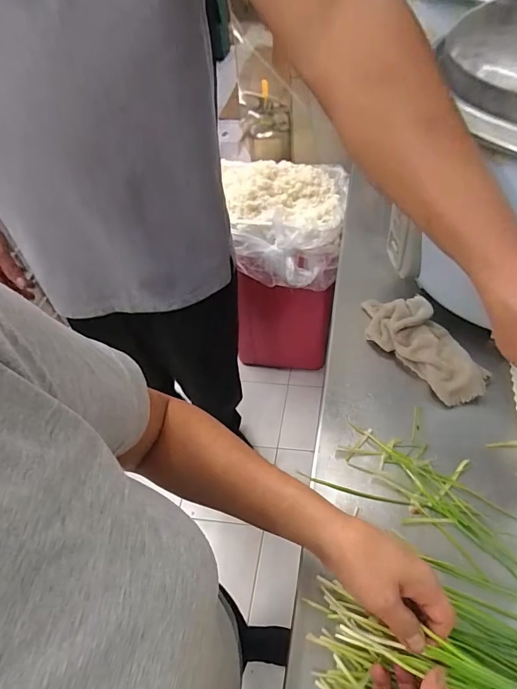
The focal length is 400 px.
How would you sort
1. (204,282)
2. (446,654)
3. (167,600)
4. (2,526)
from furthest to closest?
(204,282)
(446,654)
(167,600)
(2,526)

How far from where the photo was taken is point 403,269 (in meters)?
0.63

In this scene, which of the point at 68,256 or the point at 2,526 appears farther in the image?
the point at 68,256

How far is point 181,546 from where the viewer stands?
21.1 cm

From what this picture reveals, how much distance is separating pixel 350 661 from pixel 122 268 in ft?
2.22

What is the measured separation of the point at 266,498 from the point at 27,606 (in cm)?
18.3

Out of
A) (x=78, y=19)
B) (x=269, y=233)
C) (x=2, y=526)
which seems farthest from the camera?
(x=269, y=233)

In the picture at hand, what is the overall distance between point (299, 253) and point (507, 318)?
92.4cm

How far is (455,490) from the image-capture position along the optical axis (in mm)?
407

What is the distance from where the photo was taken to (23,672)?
14.4 centimetres

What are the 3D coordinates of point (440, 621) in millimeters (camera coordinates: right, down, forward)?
(141, 214, 251)

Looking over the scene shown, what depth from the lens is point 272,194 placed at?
50.06 inches

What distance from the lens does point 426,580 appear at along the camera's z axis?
246mm

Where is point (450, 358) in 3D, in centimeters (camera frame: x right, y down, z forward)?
(26.1, 2.5, 51.4)

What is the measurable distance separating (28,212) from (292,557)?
104.7cm

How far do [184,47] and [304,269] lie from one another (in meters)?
0.71

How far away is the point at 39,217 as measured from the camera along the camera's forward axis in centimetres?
67.7

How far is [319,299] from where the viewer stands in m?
1.30

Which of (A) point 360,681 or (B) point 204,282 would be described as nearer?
(A) point 360,681

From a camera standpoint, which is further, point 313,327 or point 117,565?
point 313,327

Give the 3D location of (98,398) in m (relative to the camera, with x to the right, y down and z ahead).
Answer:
(-0.099, 0.040, 0.263)

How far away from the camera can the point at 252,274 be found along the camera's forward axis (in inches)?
49.85

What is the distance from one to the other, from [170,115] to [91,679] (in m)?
0.64
